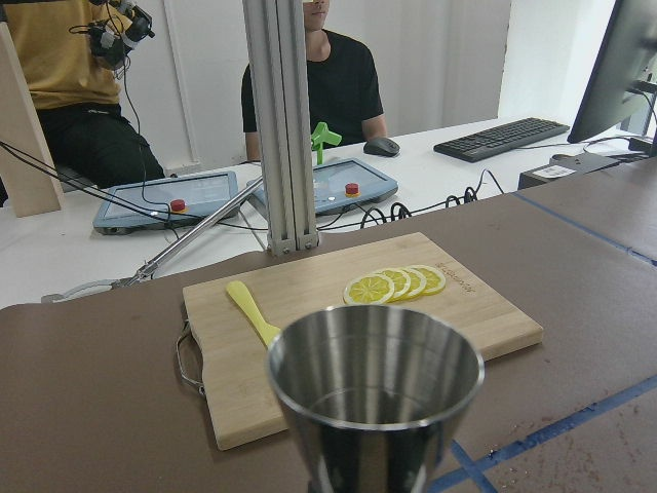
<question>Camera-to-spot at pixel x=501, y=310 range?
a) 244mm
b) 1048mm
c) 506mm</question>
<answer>c</answer>
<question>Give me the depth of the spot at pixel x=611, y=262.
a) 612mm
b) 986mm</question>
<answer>a</answer>
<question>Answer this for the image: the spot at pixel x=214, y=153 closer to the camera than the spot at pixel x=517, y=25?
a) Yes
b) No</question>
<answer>b</answer>
